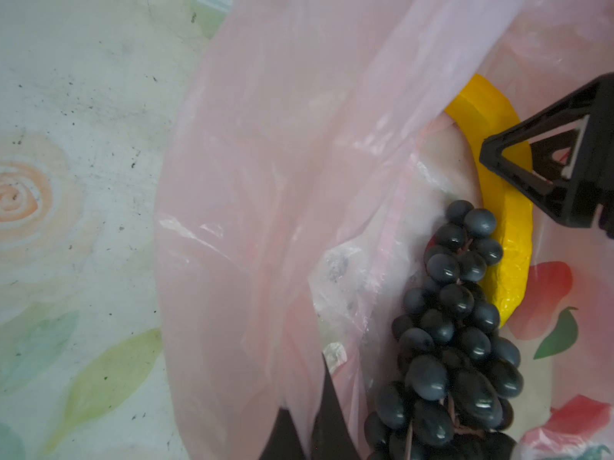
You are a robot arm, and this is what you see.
The yellow banana at [510, 259] appears at a camera distance of seventeen centimetres.
The surface at [5, 170] appears at a camera distance of fourteen centimetres.
When the surface at [497, 205] and the surface at [48, 176] are compared by camera distance, the farther is the surface at [497, 205].
